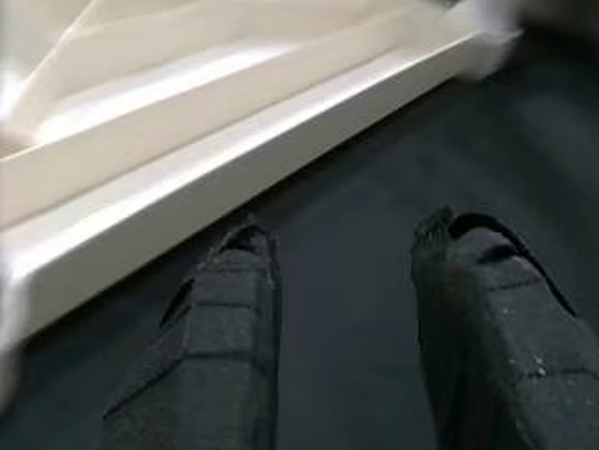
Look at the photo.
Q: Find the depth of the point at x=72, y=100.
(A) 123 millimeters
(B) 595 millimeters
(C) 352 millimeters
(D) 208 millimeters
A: C
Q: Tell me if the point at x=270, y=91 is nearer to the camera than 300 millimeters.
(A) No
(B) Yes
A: A
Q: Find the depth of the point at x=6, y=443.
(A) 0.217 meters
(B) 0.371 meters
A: A
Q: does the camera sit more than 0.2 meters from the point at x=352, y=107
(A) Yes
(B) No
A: A
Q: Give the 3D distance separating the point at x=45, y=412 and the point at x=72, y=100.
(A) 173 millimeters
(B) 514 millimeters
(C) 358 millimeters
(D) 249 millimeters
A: A
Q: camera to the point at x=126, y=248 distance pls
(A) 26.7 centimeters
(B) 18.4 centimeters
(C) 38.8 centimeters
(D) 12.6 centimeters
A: A
